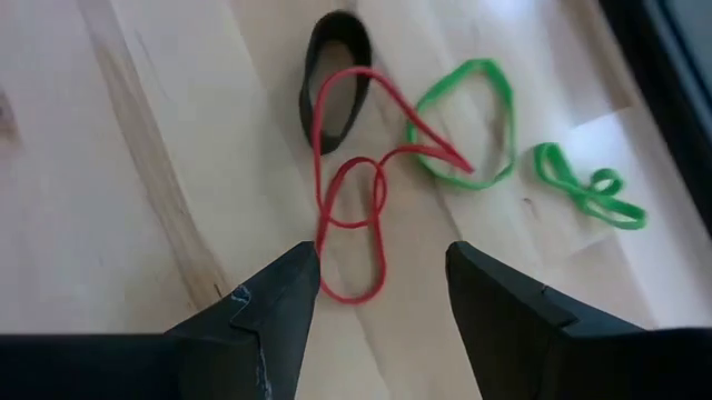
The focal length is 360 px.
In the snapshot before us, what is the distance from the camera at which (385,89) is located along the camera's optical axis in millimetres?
160

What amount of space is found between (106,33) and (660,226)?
0.27 meters

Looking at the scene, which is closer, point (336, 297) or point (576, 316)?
point (576, 316)

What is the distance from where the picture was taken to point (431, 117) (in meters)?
0.16

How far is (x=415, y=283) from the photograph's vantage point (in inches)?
5.89

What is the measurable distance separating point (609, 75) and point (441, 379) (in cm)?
17.4

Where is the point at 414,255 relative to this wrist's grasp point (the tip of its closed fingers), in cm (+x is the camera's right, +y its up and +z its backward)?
(1.5, -0.6, -4.2)

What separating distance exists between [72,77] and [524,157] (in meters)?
0.19

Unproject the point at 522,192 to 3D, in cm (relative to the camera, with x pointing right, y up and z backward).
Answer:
(7.7, 0.2, -16.6)

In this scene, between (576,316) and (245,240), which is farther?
(245,240)

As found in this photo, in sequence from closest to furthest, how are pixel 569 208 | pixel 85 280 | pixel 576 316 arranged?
pixel 576 316 < pixel 85 280 < pixel 569 208

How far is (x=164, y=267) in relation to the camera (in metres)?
0.13

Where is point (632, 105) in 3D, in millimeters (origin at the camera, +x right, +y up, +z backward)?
(145, 48, -187)

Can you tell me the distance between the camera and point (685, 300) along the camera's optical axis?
17.5 centimetres

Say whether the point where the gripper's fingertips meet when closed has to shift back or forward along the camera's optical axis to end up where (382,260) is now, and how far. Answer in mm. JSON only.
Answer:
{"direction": "forward", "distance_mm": 38}

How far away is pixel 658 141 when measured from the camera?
187mm

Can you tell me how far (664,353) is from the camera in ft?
0.14

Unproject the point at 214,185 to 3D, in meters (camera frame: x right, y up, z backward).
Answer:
(-0.054, 0.005, -0.140)

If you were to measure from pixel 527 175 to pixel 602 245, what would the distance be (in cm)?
5.0

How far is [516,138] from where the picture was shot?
0.17m

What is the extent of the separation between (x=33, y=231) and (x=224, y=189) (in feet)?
0.21

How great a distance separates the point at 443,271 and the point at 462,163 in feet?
0.15

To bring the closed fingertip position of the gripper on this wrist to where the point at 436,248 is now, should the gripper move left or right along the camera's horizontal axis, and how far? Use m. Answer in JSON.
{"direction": "right", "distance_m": 0.024}

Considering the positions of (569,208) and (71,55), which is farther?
(569,208)

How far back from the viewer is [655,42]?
17.8cm

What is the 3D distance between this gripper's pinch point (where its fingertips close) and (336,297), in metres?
0.04

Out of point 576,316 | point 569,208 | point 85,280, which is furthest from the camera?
point 569,208
